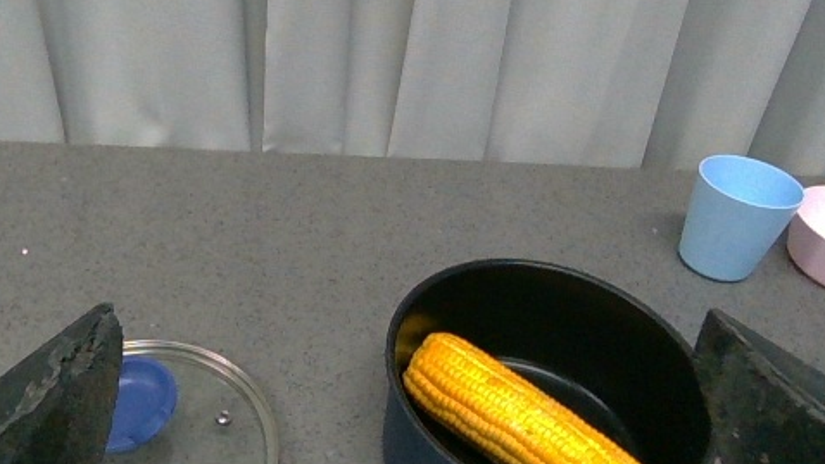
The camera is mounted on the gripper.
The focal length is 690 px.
What is the lateral distance, with direction, from the gripper tips to the corn? Don't use digits.
Answer: right seven centimetres
How much do the fingers need to go left or right to get in line with the pot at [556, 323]? Don't use digits.
Answer: right thirteen centimetres
What's the remaining forward stroke to the pot? Don't use digits.
Answer: twenty-six centimetres
Along the hand's up/down axis, how far is the corn from the gripper's pointing line? Don't use digits.
Answer: down twenty-one centimetres
